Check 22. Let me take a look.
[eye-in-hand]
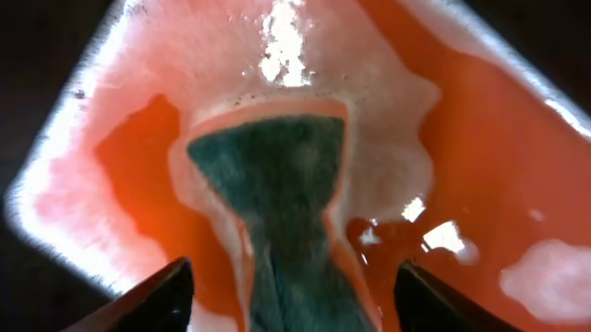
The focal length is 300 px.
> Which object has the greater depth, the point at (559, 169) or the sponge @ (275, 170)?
The point at (559, 169)
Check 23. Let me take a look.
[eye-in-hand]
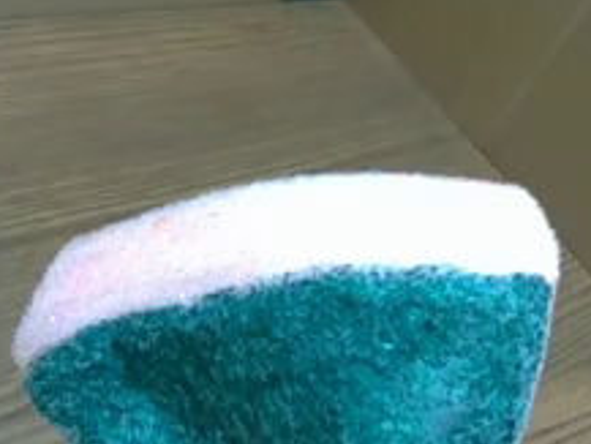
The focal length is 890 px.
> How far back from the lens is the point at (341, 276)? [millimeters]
79 mm
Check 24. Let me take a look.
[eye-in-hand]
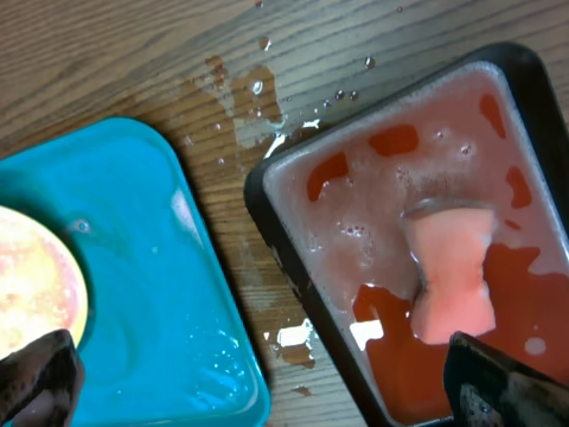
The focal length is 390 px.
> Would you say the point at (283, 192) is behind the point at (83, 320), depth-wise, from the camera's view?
No
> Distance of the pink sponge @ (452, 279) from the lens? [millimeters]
262 mm
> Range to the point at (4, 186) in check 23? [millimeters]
493 mm
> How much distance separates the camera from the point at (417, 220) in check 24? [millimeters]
255 mm
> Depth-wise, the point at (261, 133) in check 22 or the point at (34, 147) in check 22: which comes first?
The point at (261, 133) in check 22
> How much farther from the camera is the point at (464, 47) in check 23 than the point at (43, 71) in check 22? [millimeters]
583 mm
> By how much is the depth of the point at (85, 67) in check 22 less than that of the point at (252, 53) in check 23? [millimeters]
559 mm
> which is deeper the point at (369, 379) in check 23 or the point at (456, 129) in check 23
The point at (456, 129) in check 23
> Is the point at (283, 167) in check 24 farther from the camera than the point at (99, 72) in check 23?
No
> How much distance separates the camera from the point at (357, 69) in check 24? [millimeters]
264 mm
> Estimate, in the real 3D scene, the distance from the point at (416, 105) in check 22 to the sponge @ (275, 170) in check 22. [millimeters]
59 mm
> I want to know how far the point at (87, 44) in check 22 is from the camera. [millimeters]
104 mm
